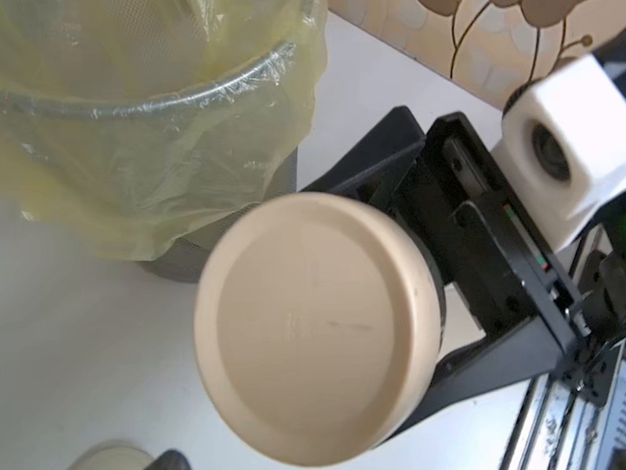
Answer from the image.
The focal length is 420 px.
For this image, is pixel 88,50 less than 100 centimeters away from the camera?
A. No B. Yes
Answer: B.
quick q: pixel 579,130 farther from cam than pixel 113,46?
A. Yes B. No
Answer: B.
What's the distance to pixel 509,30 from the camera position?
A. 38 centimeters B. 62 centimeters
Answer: B.
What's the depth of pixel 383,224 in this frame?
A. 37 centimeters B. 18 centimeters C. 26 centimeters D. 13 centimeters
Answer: D.
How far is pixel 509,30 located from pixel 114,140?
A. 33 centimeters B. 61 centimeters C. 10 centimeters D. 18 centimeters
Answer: B.
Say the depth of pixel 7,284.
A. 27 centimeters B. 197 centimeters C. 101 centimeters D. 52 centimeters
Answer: D.
